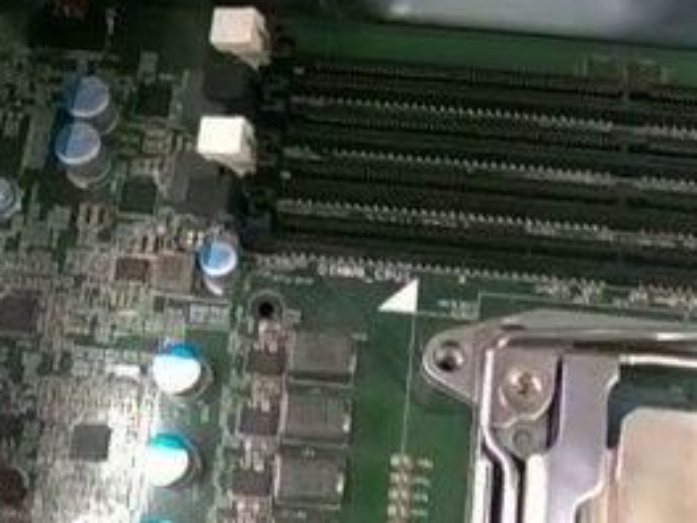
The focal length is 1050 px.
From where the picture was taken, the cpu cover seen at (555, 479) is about 16 cm away.
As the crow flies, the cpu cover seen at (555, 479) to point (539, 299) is 3 cm.
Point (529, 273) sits 18 cm from the camera.
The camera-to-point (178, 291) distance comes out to 18 cm.
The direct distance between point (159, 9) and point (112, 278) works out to 5 cm.
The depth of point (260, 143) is 18 cm.
